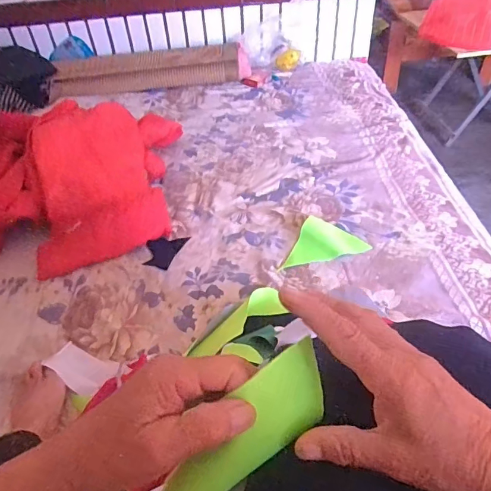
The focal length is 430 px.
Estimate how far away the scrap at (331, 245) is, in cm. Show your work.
Edge pixels: (281, 263), (371, 248)
Physical size: about 17.9 cm
Apparent size = sqrt((371 - 281)^2 + (263 - 248)^2) = 91 px
Distance from the camera = focal length * physical size / apparent size = 430 * 17.9 / 91 = 84.6 cm
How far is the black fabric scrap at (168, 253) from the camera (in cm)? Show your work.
Edge pixels: (143, 264), (189, 237)
Physical size: about 10.9 cm
Apparent size = sqrt((189 - 143)^2 + (264 - 237)^2) = 53 px
Distance from the camera = focal length * physical size / apparent size = 430 * 10.9 / 53 = 88.4 cm
